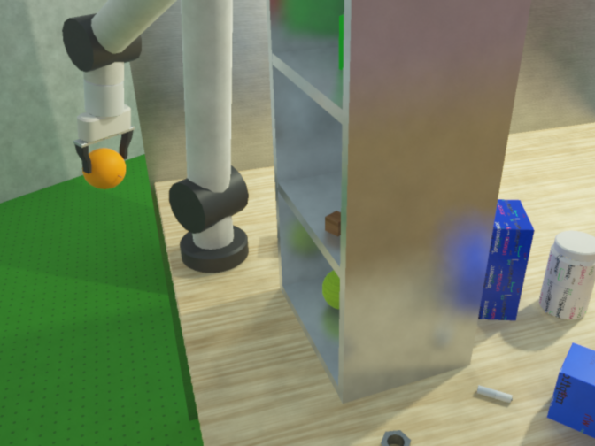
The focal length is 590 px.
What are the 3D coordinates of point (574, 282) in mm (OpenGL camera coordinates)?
(408, -88, -848)

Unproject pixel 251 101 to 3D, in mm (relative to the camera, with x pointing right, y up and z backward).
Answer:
(-103, 269, -1309)

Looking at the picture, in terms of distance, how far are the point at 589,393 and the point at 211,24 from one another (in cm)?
67.5

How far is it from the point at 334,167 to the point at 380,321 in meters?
0.272

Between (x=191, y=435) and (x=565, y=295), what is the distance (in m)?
1.178

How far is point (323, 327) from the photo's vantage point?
34.19 inches

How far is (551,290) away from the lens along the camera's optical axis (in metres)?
0.879

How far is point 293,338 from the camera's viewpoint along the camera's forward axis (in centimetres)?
87.3

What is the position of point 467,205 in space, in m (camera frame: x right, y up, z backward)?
(0.197, 0.020, -0.671)

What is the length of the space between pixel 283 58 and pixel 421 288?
0.335m

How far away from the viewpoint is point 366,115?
0.571 metres

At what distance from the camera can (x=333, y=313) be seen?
89.6cm

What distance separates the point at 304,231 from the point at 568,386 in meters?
0.433

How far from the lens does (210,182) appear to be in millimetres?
958

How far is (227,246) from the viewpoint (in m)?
1.033

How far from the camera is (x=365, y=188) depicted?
61.1 cm

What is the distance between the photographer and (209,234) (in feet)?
3.317

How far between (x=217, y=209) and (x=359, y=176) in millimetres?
420
